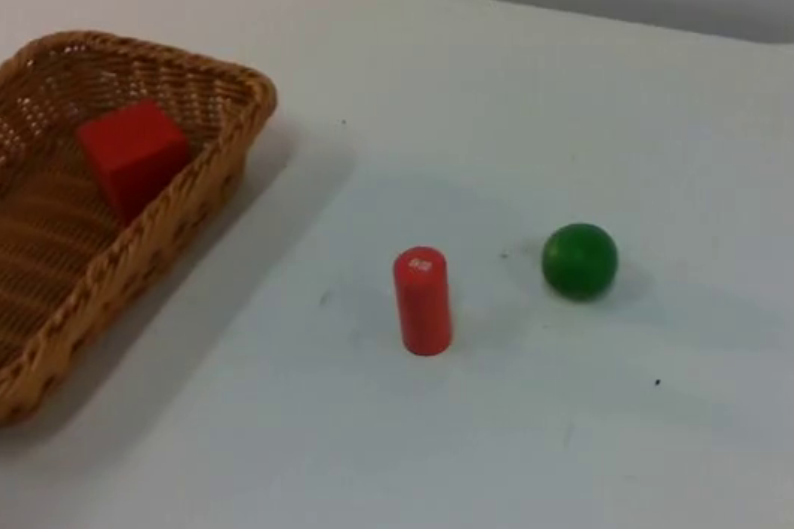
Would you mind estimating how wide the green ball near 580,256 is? About 43 millimeters.
